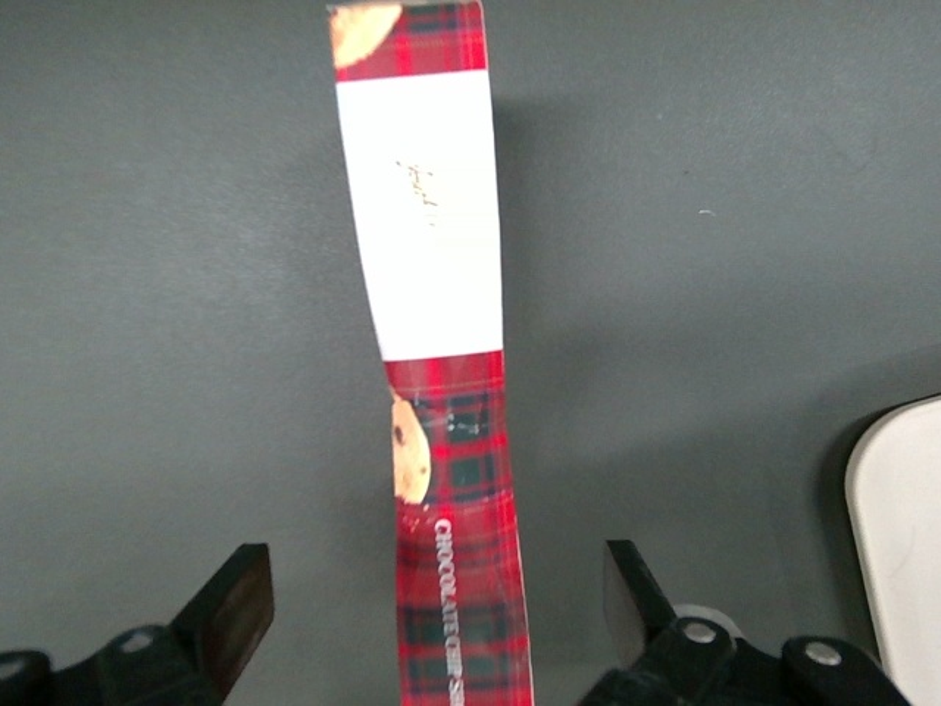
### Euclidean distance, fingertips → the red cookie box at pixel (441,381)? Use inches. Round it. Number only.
2

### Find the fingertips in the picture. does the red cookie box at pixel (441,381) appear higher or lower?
higher

